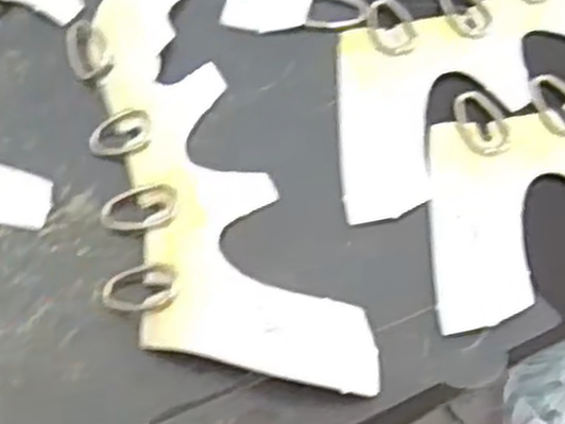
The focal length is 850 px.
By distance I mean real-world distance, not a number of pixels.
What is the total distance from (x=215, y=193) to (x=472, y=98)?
0.124m

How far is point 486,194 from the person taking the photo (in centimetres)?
36.5

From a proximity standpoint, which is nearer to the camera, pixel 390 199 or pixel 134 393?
pixel 134 393

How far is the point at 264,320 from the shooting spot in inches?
13.09

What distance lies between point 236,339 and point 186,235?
0.050 metres

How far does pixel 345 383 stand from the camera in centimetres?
32.2

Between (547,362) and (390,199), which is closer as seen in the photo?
(390,199)

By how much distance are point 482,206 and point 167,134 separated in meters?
0.139

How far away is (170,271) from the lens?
0.340 metres

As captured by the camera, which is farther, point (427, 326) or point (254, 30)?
point (254, 30)

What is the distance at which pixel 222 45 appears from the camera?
39.3 cm

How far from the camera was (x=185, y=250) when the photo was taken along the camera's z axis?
1.130ft

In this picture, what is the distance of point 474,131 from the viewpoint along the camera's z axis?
0.377 metres

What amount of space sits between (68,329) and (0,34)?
5.80 inches

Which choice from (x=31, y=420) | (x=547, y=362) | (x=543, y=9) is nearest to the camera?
(x=31, y=420)

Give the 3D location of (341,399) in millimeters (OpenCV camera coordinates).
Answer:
(22, 71, 324)

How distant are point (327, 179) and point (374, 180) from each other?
0.80 inches

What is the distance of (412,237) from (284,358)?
7.9 cm

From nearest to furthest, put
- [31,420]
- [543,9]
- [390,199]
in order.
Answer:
[31,420] → [390,199] → [543,9]

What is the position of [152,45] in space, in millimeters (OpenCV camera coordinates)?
(-58, -75, 384)

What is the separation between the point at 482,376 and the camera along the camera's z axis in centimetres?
32.1

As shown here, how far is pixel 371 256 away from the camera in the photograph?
0.356 meters

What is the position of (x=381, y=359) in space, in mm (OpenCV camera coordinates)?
(39, 58, 331)
